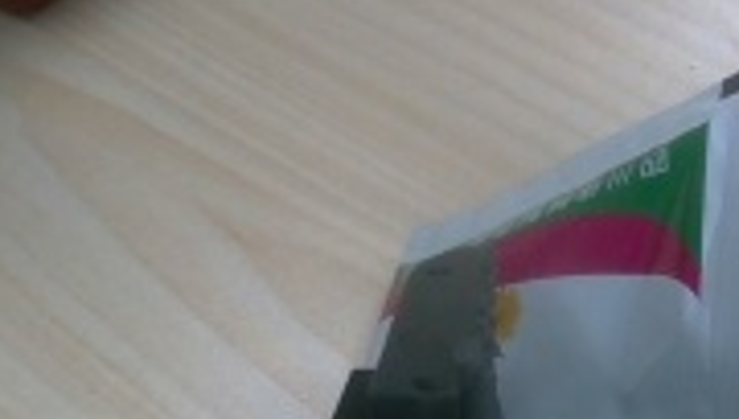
Query: From the viewpoint of this shot, is the point at [277, 355] under 0.11 m away? Write 1 for yes and 0 for no.
Result: 0
Query: Determine whether the point at [605, 117] is positioned farther from the camera than the point at [240, 384]. Write 1 for yes and 0 for no.
Result: 1
Query: From this vantage point, how far off is the point at [84, 330], in m? Round it. Leave out the unit.
Result: 0.14
